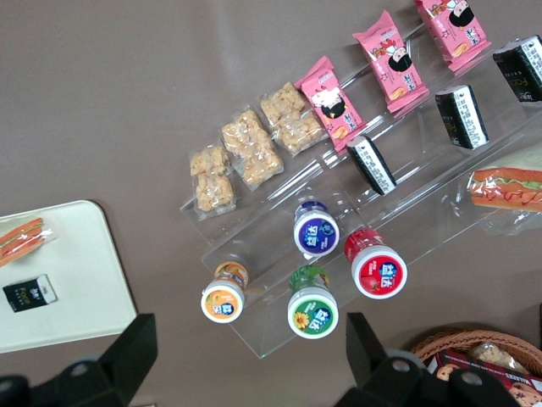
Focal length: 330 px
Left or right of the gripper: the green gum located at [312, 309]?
right
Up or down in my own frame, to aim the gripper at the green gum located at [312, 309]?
down
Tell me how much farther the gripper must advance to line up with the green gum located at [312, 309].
18.4 centimeters
